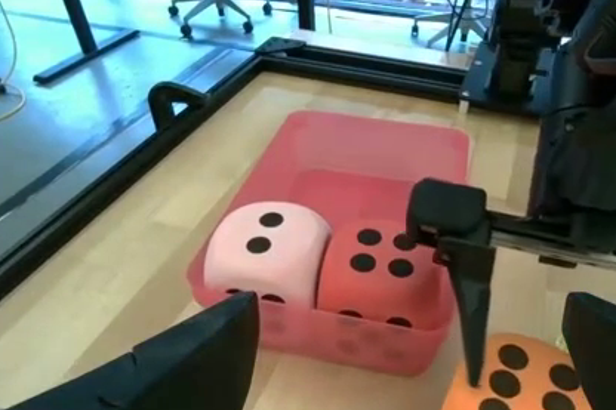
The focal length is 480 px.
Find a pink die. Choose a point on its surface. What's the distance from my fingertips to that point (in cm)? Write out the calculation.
Where the fingertips would meet: at (407, 313), depth: about 11.0 cm
Pink die: at (271, 234), depth: about 33.4 cm
Forward = object depth - fingertip depth = 33.4 - 11.0 = 22.4 cm
Right of the fingertips: about -7.3 cm
Down from the fingertips: about -1.6 cm
Distance = sqrt(forward^2 + right^2 + down^2) = sqrt(22.4^2 + (-7.3)^2 + (-1.6)^2) = 23.6 cm
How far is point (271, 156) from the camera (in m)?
0.465
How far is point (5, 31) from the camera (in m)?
2.887
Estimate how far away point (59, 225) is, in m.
0.430
